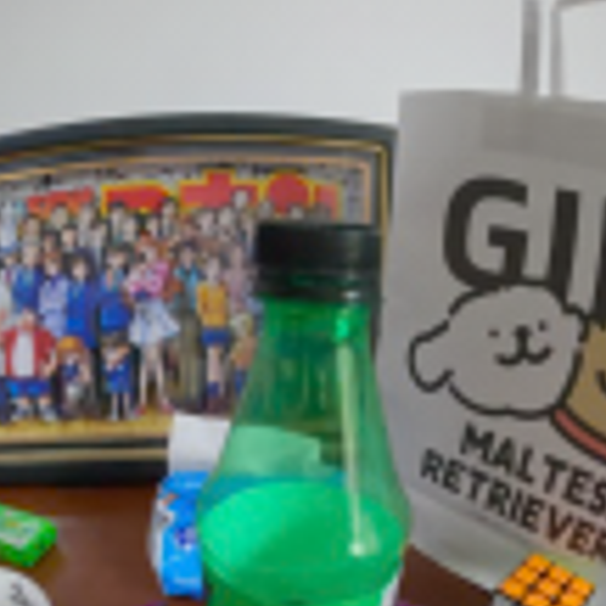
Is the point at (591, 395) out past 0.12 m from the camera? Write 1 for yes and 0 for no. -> 1
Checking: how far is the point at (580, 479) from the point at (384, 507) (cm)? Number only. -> 22.3
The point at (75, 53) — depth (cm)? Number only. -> 45.7
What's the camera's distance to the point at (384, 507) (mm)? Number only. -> 115
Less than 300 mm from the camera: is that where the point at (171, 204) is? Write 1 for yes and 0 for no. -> 0
